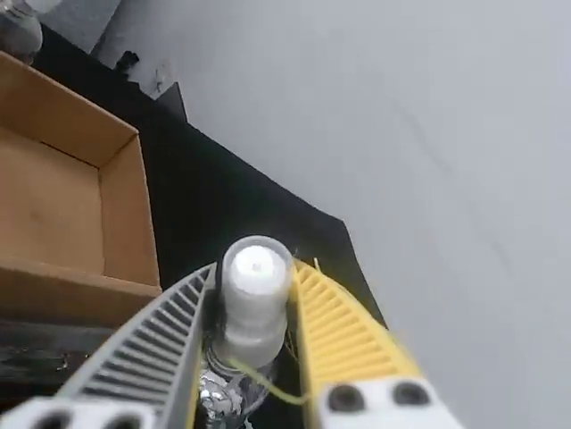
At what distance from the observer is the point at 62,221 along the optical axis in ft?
0.979

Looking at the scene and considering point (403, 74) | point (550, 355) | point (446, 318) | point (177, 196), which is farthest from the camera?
point (403, 74)

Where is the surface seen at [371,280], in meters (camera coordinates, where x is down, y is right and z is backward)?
(0.128, 0.179, -0.748)

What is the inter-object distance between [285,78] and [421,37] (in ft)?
1.094

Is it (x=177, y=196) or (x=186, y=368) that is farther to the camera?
(x=177, y=196)

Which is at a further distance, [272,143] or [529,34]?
[272,143]

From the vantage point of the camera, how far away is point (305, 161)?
2.949 feet

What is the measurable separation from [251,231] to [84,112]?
10.89 inches

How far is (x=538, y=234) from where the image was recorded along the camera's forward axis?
0.603 meters

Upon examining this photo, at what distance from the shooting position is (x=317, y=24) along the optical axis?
3.117ft

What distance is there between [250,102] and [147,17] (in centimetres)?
49.6

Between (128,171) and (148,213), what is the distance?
0.053m

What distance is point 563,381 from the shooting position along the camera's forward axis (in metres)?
0.560

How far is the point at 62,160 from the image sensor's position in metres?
0.320

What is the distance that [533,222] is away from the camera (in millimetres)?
609

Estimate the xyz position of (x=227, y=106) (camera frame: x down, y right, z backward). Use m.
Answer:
(-0.282, -0.127, -1.097)

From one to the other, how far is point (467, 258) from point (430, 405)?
64.8 centimetres

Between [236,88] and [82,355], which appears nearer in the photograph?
[82,355]

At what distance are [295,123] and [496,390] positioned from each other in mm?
639

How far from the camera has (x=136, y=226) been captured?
0.972ft

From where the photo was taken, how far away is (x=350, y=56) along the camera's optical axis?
0.873 metres

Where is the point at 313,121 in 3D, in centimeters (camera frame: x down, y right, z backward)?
(-20.1, 8.7, -90.5)

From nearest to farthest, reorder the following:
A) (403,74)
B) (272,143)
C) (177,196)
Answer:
(177,196) → (403,74) → (272,143)
